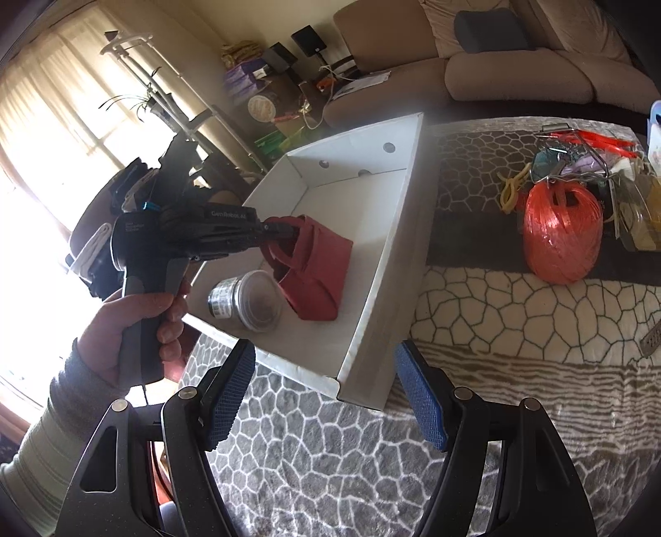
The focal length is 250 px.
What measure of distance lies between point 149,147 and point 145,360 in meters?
1.632

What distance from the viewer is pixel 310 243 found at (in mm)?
282

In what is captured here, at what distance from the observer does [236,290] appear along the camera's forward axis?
32.2 centimetres

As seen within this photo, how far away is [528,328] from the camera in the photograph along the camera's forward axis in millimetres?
185

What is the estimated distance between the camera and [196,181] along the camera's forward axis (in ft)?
3.508

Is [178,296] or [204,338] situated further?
[204,338]

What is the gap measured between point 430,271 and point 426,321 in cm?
6.6

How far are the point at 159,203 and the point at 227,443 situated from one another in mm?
326

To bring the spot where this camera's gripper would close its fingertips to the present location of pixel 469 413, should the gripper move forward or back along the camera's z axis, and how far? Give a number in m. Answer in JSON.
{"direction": "back", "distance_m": 0.065}

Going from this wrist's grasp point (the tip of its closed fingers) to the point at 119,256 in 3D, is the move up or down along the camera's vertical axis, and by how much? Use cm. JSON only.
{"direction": "up", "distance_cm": 4.9}

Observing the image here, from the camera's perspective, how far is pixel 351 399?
0.168 m

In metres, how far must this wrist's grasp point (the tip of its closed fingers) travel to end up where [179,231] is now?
0.130

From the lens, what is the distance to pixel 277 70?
1.364 meters

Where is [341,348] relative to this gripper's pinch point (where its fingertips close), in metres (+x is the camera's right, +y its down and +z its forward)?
(0.018, 0.052, 0.165)

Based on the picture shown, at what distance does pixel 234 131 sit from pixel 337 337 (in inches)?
52.73

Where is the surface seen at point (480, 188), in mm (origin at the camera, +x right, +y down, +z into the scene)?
(231, -128, 311)

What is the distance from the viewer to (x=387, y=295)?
0.200 m

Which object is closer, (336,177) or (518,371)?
(518,371)

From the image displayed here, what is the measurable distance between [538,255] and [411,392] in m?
0.198

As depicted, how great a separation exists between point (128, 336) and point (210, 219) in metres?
0.110

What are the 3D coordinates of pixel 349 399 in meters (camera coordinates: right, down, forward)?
(0.017, 0.089, 0.165)

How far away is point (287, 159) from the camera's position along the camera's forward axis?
510 millimetres

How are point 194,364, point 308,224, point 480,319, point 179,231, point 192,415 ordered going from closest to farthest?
point 192,415, point 179,231, point 480,319, point 308,224, point 194,364

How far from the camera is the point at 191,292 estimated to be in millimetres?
355

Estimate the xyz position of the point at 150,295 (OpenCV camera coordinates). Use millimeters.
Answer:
(-131, 16, 158)

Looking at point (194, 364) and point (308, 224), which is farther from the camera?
point (194, 364)

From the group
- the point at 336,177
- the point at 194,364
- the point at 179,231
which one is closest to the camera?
the point at 179,231
